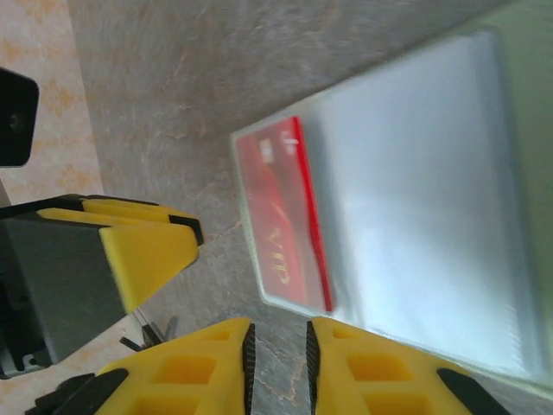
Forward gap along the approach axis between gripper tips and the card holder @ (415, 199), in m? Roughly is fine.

0.04 m.

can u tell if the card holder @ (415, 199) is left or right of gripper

Right.

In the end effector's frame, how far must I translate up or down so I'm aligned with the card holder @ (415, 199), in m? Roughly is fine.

Up: 0.02 m.

